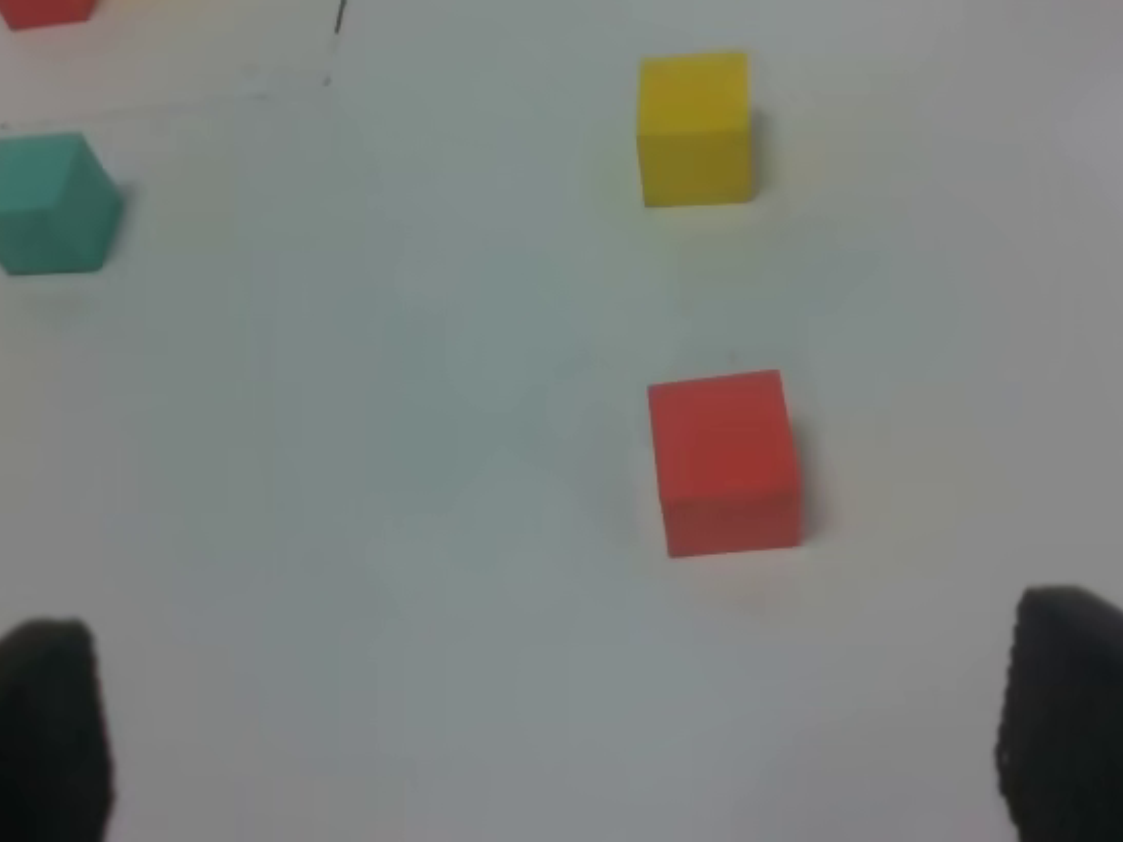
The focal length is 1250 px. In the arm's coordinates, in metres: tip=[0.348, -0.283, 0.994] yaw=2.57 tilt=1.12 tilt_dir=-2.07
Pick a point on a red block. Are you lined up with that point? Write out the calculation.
Red block: pixel (723, 440)
Spot straight below the gripper: below the picture
Offset right in the picture ≈ 0.045 m
Offset up in the picture ≈ 0.163 m
Picture right, in the arm's axes = (cos(yaw), sin(yaw)) = (cos(2.57), sin(2.57)) = (-0.841, 0.541)
Picture up, in the arm's axes = (-sin(yaw), cos(yaw)) = (-0.541, -0.841)
Move = offset right × picture right + offset up × picture up = 0.045 × (-0.841, 0.541) + 0.163 × (-0.541, -0.841) = (-0.126, -0.113) m
Target = tip + move = (0.348, -0.283) + (-0.126, -0.113) = (0.222, -0.396) m
Length of the move = √((-0.126)² + (-0.113)²) = 0.169 m
Lined up (within 0.02 m)? 0.169 ≥ 0.02, so no
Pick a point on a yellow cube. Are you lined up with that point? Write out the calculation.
Yellow cube: pixel (694, 113)
Spot straight below the gripper: below the picture
Offset right in the picture ≈ 0.053 m
Offset up in the picture ≈ 0.300 m
Picture right, in the arm's axes = (cos(yaw), sin(yaw)) = (cos(2.57), sin(2.57)) = (-0.841, 0.541)
Picture up, in the arm's axes = (-sin(yaw), cos(yaw)) = (-0.541, -0.841)
Move = offset right × picture right + offset up × picture up = 0.053 × (-0.841, 0.541) + 0.300 × (-0.541, -0.841) = (-0.207, -0.224) m
Target = tip + move = (0.348, -0.283) + (-0.207, -0.224) = (0.141, -0.507) m
Length of the move = √((-0.207)² + (-0.224)²) = 0.305 m
Lined up (within 0.02 m)? 0.305 ≥ 0.02, so no
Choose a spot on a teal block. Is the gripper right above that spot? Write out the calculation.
Teal block: pixel (42, 204)
Spot straight below the gripper: below the picture
Offset right in the picture ≈ -0.196 m
Offset up in the picture ≈ 0.306 m
Picture right, in the arm's axes = (cos(yaw), sin(yaw)) = (cos(2.57), sin(2.57)) = (-0.841, 0.541)
Picture up, in the arm's axes = (-sin(yaw), cos(yaw)) = (-0.541, -0.841)
Move = offset right × picture right + offset up × picture up = -0.196 × (-0.841, 0.541) + 0.306 × (-0.541, -0.841) = (-0.001, -0.363) m
Target = tip + move = (0.348, -0.283) + (-0.001, -0.363) = (0.347, -0.646) m
Length of the move = √((-0.001)² + (-0.363)²) = 0.363 m
Lined up (within 0.02 m)? 0.363 ≥ 0.02, so no
